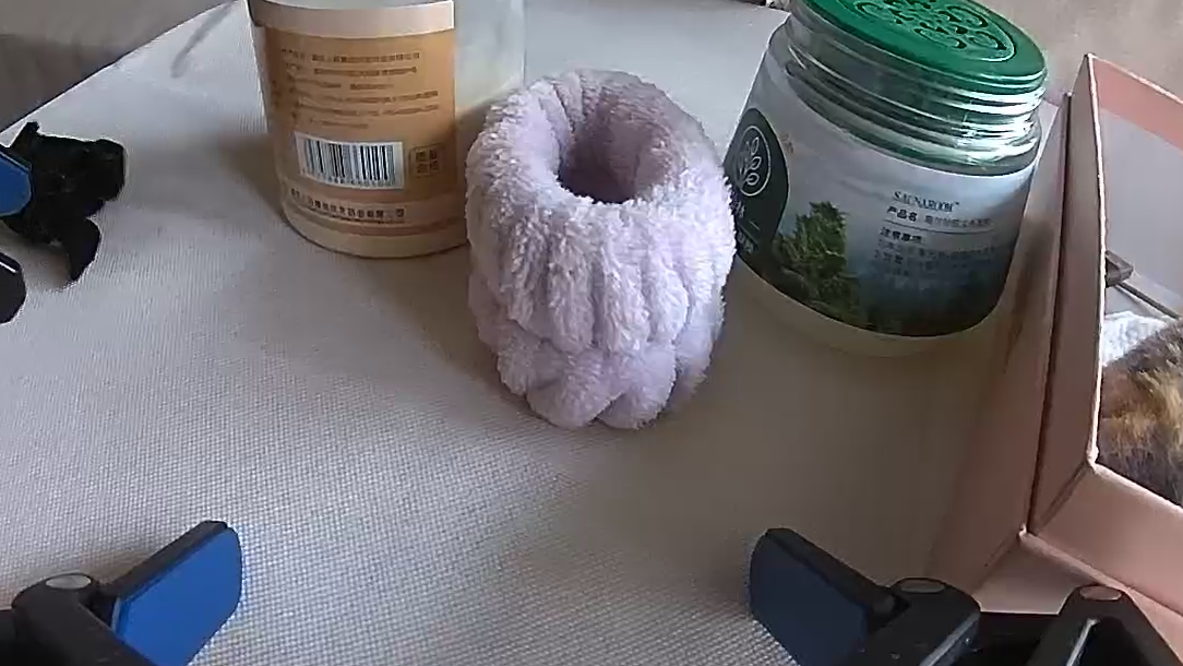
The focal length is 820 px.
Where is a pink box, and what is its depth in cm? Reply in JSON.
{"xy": [1146, 186], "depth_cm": 20.6}
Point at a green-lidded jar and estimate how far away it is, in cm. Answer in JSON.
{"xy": [879, 166], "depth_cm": 16.0}
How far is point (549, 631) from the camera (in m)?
0.146
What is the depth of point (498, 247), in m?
0.160
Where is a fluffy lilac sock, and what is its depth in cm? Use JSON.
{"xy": [619, 333], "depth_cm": 15.3}
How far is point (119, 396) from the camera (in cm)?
18.5
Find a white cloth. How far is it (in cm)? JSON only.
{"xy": [467, 574], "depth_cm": 15.5}
